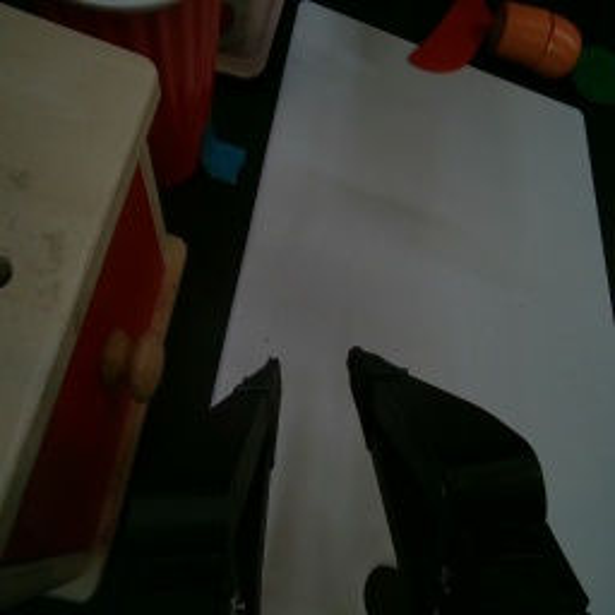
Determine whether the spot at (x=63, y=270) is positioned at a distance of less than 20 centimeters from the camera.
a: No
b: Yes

b

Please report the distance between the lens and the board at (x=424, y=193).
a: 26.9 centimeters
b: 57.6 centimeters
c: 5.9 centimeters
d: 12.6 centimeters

a

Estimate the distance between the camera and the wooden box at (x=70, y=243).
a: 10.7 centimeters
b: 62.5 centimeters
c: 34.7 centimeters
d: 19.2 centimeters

a

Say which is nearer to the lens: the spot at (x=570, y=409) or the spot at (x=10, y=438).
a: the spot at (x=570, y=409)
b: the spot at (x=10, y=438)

b

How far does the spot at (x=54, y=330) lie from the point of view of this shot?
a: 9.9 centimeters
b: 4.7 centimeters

a

